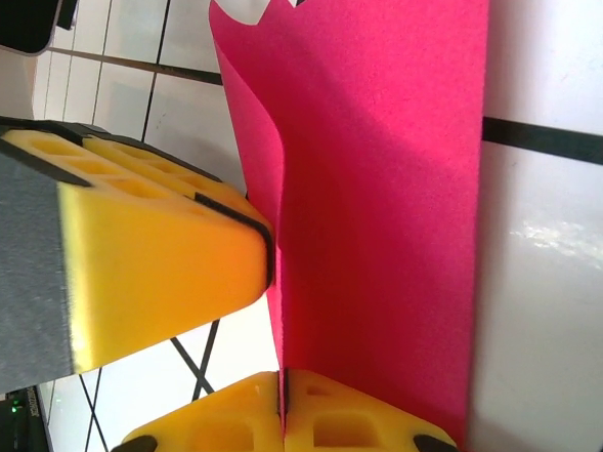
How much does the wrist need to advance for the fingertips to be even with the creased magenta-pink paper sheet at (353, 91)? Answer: 0.026 meters.
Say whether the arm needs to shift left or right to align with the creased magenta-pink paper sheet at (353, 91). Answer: From what I can see, right.
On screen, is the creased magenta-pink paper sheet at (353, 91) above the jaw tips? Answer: Yes.
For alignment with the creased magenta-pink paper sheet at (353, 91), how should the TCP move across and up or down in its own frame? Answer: Go 0.015 meters to the right and 0.063 meters up.
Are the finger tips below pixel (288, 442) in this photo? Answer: No.
